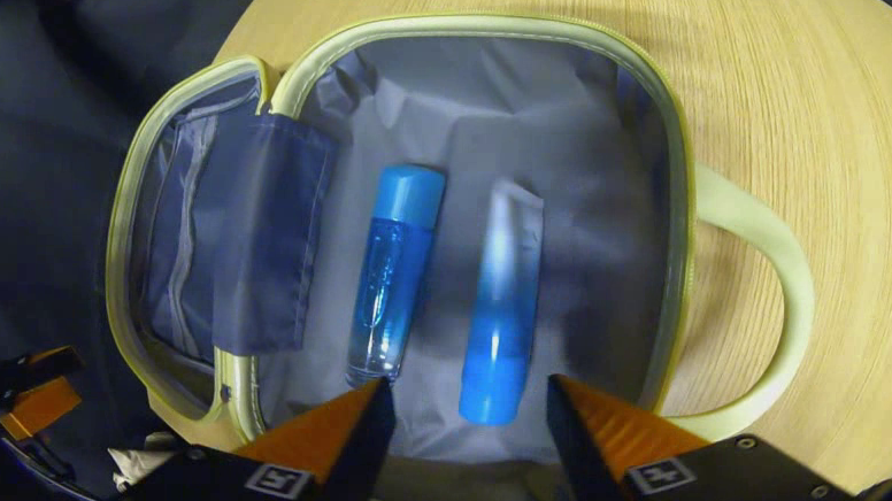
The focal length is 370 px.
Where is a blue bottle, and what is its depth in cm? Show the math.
Pixel: (409, 186)
Endpoints: (362, 271), (418, 283)
Size in pixels = sqrt((418 - 362)**2 + (283 - 271)**2) = 57 px
True size ~ 3.5 cm
Depth = focal length * true size / size in pixels = 370 * 3.5 / 57 = 22.7 cm
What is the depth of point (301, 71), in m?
0.202
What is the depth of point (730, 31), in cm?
18.6
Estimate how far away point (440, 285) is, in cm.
22.1
